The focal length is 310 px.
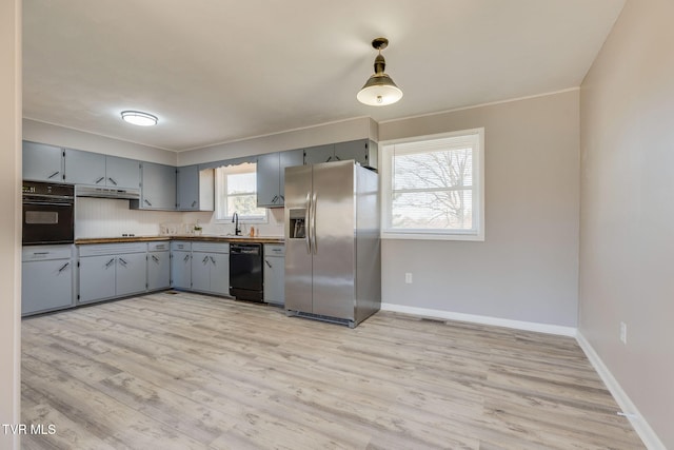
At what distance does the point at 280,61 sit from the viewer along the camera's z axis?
261 centimetres

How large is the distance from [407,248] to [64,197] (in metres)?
4.50

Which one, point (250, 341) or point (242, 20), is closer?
point (242, 20)

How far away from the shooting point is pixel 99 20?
6.80 ft

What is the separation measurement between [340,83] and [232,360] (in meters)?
2.69

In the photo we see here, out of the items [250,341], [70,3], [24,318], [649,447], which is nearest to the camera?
[649,447]

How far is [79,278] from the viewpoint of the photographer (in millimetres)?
4180

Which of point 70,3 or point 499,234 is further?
point 499,234

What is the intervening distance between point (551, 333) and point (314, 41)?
3520 mm

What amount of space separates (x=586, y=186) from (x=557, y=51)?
3.95 ft

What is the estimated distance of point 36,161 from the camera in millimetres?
3914

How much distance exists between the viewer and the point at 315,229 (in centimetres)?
364

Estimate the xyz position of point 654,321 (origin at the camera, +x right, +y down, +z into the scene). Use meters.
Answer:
(1.63, 0.50, 1.60)

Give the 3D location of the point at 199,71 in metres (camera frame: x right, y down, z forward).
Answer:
(-1.22, -1.36, 2.75)

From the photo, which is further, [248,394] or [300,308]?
[300,308]

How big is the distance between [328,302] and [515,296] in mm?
2039

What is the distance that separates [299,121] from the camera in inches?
161

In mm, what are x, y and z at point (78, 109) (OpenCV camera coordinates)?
(-2998, -1343, 3607)

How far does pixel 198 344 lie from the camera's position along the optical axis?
9.78 ft

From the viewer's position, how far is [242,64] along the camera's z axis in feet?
8.71

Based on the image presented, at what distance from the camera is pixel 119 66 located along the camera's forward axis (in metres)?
2.67

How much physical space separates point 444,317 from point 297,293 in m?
1.78

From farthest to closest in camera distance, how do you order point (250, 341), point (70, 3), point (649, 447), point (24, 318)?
point (24, 318) → point (250, 341) → point (70, 3) → point (649, 447)
